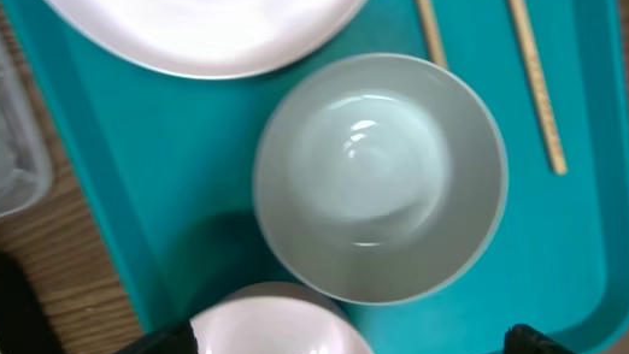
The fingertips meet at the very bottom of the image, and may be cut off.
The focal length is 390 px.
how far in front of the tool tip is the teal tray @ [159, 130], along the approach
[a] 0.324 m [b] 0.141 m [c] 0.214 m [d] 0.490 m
b
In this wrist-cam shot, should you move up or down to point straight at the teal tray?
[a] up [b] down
a
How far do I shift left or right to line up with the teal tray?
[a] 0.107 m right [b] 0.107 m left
b
